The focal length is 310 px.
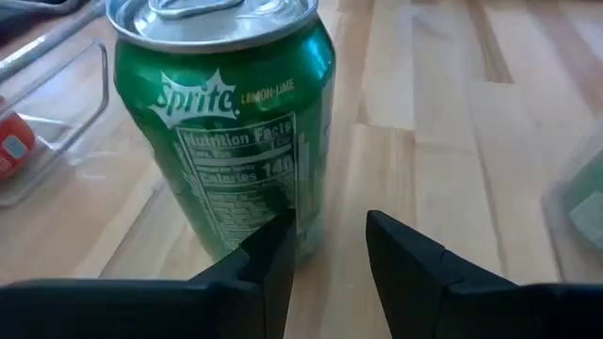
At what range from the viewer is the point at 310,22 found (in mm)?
85

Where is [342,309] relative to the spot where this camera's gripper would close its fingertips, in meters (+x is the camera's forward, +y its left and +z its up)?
(0.038, -0.008, -0.048)

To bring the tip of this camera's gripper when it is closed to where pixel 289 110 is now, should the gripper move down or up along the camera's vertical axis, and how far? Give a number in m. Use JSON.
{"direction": "up", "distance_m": 0.036}

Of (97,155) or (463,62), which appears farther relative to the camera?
(463,62)

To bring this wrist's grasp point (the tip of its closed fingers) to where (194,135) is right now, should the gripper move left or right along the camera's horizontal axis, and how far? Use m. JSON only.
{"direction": "left", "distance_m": 0.040}

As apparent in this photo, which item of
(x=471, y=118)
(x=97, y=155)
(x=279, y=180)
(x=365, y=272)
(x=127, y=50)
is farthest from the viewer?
(x=471, y=118)

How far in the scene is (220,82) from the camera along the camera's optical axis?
3.01 inches

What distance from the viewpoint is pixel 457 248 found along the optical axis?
168 mm

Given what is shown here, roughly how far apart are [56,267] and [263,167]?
0.474ft

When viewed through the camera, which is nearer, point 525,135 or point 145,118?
point 145,118

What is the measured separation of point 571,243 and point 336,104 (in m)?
0.176

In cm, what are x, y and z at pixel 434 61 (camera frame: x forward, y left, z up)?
(29.4, -12.6, 10.7)

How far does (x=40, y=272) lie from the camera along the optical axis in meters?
0.158

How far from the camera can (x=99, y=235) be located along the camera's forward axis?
17.2 centimetres

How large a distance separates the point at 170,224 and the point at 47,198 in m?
0.084

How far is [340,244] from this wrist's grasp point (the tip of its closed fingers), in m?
0.065

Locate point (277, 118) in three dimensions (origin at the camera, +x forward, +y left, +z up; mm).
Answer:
(85, 8, 15)

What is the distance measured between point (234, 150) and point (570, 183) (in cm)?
21.9

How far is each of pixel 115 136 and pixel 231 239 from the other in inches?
6.31

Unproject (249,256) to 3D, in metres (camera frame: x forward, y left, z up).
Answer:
(0.069, 0.013, -0.019)

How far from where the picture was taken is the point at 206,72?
2.97 inches

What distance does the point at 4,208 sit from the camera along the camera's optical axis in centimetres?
18.3

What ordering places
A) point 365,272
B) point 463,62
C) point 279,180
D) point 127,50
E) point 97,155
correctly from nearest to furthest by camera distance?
point 127,50 < point 279,180 < point 365,272 < point 97,155 < point 463,62

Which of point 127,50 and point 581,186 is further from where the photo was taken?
point 581,186

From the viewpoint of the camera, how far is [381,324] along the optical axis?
0.143m

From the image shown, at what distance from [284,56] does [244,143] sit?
0.085 feet

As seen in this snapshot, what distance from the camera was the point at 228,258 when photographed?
0.069 m
